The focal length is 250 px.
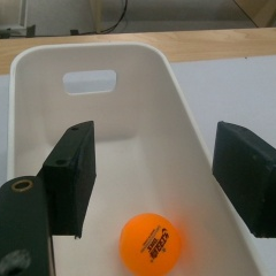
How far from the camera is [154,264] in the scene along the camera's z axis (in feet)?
0.530

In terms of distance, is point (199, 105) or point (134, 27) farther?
point (134, 27)

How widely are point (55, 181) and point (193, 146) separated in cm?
8.9

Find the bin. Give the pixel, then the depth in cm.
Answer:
(29,86), 17.0 cm

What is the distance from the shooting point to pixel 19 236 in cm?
5.0

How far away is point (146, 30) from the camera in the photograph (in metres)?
1.553

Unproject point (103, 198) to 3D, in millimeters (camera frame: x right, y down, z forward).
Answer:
(-28, 50, 207)

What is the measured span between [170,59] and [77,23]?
144.1 centimetres

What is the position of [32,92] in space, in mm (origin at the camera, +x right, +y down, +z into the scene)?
(-76, -33, 176)

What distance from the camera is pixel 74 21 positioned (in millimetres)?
1597

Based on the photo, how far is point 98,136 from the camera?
23.4 centimetres

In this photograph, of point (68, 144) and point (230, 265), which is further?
point (230, 265)

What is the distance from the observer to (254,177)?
0.077 meters

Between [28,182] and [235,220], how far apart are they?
82mm

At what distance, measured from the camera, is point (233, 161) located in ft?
0.289

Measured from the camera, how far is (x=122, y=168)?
0.738ft

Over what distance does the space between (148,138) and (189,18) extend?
171.9 centimetres

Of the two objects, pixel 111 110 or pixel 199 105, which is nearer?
pixel 111 110
